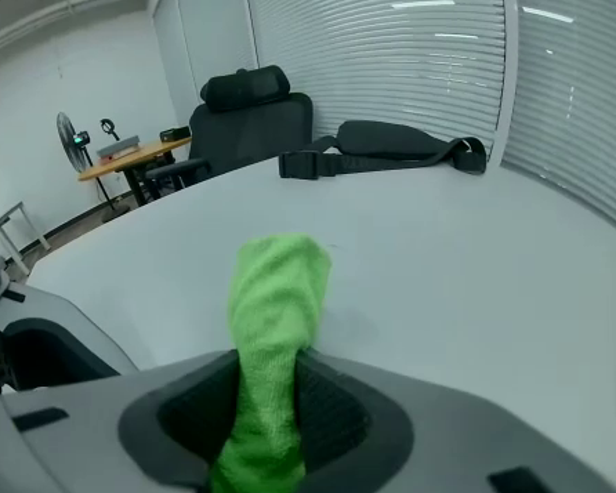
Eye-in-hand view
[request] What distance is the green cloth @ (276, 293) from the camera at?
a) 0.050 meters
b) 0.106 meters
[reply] b)
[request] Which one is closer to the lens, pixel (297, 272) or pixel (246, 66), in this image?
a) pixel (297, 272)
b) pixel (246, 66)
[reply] a)
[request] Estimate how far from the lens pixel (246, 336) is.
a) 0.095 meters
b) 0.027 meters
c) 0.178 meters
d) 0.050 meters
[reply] a)
